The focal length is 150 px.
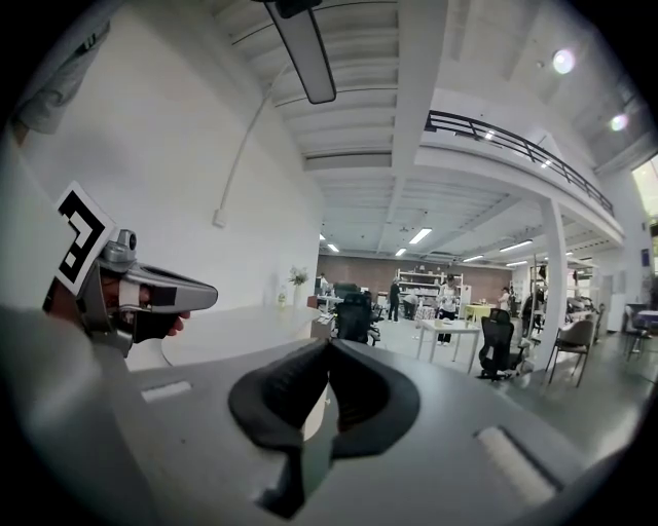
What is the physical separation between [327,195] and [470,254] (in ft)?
15.78

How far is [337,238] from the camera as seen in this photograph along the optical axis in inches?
186.88

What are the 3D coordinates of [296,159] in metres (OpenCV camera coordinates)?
(-0.417, -1.239, 1.612)

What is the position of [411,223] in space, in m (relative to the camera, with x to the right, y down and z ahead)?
(2.023, -1.022, 3.592)

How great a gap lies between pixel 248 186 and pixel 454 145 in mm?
2170

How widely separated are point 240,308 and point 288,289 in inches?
30.25

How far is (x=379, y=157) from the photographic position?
1609 millimetres

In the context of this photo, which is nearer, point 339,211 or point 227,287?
point 227,287

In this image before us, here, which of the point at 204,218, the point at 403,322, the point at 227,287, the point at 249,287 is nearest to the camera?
the point at 204,218

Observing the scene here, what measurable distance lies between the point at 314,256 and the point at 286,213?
105.2cm

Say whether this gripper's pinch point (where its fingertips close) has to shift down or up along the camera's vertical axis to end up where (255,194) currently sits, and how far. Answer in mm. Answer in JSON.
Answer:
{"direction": "up", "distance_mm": 598}

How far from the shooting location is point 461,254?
13.876 ft

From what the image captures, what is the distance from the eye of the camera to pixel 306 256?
2.23 metres

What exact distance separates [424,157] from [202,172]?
6.605ft

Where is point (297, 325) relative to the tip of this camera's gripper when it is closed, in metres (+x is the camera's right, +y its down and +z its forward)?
(-0.202, 0.325, 0.794)

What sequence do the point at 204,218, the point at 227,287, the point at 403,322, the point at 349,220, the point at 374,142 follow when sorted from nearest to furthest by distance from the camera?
the point at 204,218
the point at 227,287
the point at 374,142
the point at 349,220
the point at 403,322

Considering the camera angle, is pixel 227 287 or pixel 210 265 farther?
pixel 227 287

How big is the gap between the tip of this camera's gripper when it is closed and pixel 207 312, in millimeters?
1014

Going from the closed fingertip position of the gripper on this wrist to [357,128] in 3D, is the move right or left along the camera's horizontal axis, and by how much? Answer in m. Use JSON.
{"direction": "right", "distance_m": 0.272}

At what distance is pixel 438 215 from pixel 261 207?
135.99 inches

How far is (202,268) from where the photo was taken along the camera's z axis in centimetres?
72.3

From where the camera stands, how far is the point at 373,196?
8.721 ft

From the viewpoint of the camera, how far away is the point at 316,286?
4.65m

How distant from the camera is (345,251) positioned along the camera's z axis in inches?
205.88

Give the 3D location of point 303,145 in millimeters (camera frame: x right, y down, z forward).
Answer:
(-337, -1432, 1584)

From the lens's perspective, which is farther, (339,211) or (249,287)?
(339,211)

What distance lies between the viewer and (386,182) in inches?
85.70
